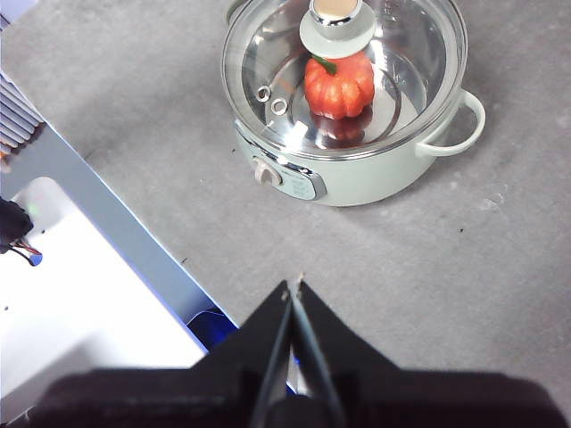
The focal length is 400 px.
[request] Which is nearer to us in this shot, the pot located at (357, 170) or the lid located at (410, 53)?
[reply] the pot
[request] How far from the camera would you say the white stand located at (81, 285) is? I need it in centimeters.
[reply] 53.5 centimeters
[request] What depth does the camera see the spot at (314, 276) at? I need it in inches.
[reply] 18.3 inches
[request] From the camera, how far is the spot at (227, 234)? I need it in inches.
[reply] 19.7 inches
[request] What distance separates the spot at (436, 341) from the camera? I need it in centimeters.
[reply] 42.2 centimeters
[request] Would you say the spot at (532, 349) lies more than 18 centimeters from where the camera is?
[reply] yes
